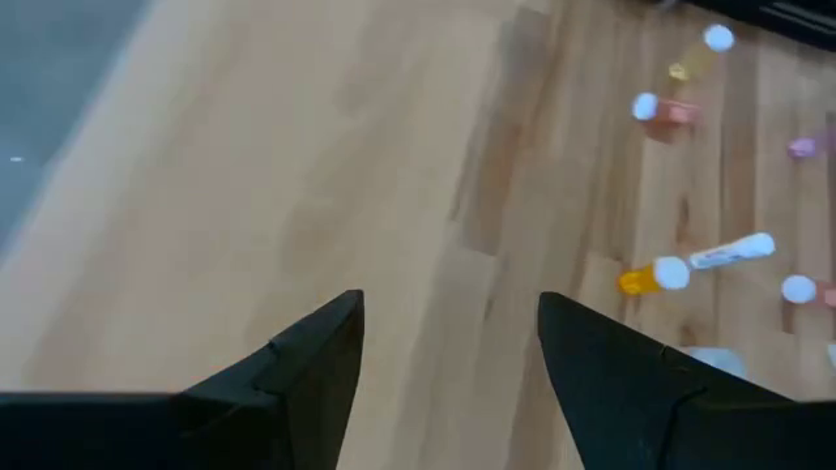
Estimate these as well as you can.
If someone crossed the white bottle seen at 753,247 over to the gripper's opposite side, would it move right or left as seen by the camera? left
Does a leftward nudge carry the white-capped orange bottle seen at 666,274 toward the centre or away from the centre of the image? toward the centre
